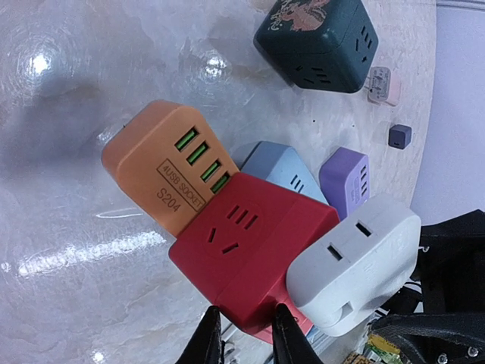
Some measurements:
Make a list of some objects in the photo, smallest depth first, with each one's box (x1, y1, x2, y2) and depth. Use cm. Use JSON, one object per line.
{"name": "white plug adapter", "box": [286, 195, 421, 337], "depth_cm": 8.0}
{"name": "red power socket cube", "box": [169, 173, 339, 343], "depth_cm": 10.6}
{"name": "orange USB socket cube", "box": [102, 100, 239, 237], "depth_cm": 11.3}
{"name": "dark green socket cube", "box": [255, 0, 378, 93], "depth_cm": 12.7}
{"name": "white plug adapter", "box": [240, 141, 328, 204], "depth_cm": 16.9}
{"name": "purple socket cube", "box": [319, 147, 370, 221], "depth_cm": 23.2}
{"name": "white plug adapter", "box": [368, 67, 402, 106], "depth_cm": 26.0}
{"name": "small black cube", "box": [388, 124, 412, 149], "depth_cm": 34.3}

